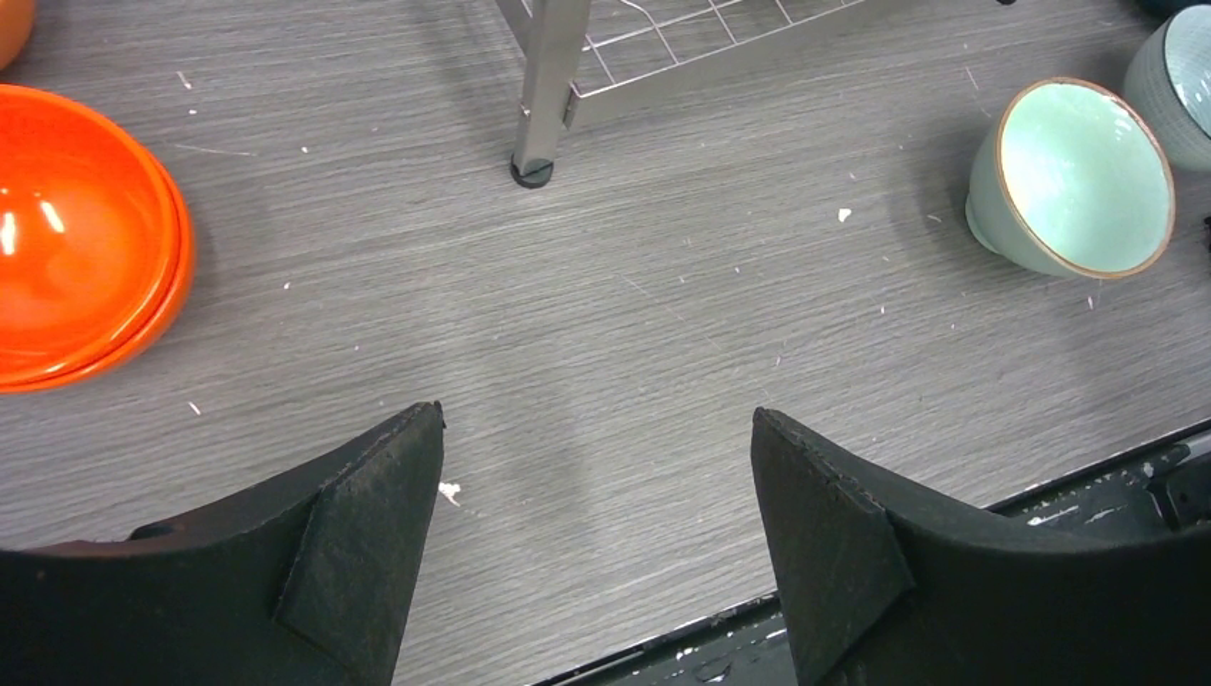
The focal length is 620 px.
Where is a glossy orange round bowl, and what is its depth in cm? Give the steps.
Location: (90, 225)
Edges: (91, 110), (91, 365)
Size in the image = 365 − 110 = 255 px
Real size ≈ 9.6 cm
Depth = focal length × real size / size in the image = 620 × 9.6 / 255 = 23.3 cm
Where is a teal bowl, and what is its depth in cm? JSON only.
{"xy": [1070, 199], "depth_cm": 37.7}
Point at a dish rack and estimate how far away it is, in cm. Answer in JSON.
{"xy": [620, 53], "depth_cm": 36.2}
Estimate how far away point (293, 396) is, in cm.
29.2
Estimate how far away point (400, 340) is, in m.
0.307
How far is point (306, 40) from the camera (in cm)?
32.4
